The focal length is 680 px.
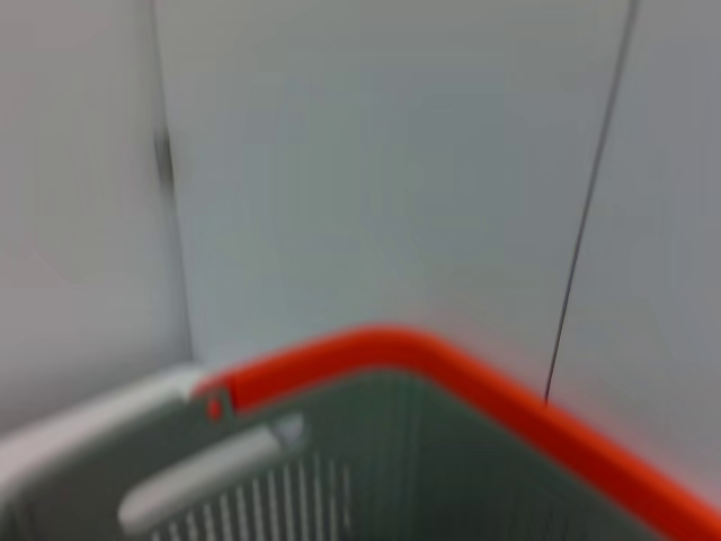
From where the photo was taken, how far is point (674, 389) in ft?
1.014

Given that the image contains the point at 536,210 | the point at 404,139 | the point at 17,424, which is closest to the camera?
the point at 536,210

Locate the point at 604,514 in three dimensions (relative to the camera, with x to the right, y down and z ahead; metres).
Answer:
(0.118, 0.120, 0.343)

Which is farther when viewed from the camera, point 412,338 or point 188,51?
point 188,51

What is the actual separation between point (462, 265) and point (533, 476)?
0.121 meters

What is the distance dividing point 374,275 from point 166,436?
0.171 metres

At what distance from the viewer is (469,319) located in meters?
0.398

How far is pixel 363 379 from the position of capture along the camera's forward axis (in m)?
0.419

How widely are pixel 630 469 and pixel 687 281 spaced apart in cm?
10.2

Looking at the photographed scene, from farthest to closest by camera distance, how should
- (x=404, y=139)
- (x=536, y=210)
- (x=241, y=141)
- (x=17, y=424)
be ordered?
(x=17, y=424), (x=241, y=141), (x=404, y=139), (x=536, y=210)

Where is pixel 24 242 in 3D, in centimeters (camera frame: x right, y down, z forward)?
(-29.6, -2.6, 59.4)

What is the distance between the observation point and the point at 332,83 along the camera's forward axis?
0.433 metres

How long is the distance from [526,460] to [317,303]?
0.211m

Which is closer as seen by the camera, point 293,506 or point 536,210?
point 536,210

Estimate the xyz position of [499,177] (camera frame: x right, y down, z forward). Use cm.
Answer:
(6.7, -4.9, 34.9)

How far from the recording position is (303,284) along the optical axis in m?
0.531

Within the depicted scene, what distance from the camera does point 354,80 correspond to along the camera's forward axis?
0.417m

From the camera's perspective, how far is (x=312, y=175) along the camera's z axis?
0.480 m

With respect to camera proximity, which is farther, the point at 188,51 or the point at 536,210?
the point at 188,51

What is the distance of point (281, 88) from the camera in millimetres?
478

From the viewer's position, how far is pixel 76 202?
1.971 feet

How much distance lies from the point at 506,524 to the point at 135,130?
43.7cm

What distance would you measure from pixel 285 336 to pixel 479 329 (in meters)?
0.229
